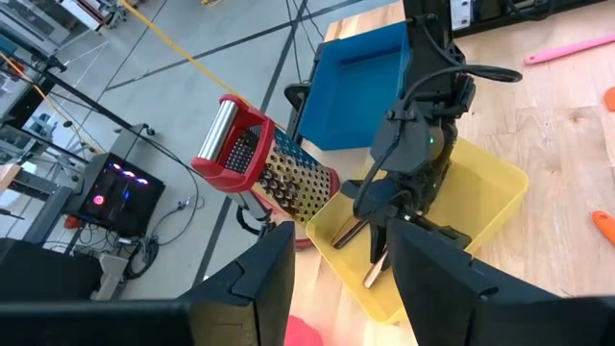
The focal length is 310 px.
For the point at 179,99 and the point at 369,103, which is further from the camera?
the point at 179,99

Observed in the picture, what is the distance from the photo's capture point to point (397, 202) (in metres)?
0.35

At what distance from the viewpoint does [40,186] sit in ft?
6.89

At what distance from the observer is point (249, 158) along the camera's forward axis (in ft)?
1.48

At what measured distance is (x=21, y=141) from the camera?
9.287 feet

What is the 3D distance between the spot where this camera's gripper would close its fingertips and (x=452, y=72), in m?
0.30

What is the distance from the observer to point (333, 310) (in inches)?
18.20

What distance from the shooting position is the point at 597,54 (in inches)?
17.93

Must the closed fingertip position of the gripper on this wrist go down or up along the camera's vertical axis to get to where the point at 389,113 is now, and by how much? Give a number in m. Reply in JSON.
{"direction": "up", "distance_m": 0.083}

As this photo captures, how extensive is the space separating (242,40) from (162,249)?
2164 mm

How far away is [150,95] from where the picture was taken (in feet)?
11.98

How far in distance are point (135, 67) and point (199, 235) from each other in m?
3.65

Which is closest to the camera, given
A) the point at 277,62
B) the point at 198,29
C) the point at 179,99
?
the point at 277,62

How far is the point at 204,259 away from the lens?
1871 mm

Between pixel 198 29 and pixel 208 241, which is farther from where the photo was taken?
pixel 198 29

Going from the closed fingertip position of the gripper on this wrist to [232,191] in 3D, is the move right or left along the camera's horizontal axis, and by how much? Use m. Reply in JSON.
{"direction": "left", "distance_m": 0.109}

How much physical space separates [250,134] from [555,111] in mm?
446

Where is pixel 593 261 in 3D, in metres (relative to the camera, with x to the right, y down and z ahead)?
(0.315, 0.095, 0.343)

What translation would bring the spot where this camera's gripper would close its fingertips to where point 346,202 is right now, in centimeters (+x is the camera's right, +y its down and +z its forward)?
(4.8, 2.3, 39.0)

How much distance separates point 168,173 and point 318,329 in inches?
96.68

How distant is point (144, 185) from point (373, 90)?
88.91 inches

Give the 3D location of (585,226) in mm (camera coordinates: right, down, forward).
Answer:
(324, 59, 362)

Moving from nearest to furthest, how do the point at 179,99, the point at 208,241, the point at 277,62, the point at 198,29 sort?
1. the point at 208,241
2. the point at 277,62
3. the point at 179,99
4. the point at 198,29

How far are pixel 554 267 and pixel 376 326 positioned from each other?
0.23 metres

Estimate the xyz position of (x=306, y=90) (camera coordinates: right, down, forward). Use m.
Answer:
(-0.009, -0.194, 0.707)

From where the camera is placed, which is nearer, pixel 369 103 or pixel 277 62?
pixel 369 103

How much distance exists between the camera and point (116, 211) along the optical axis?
7.192 ft
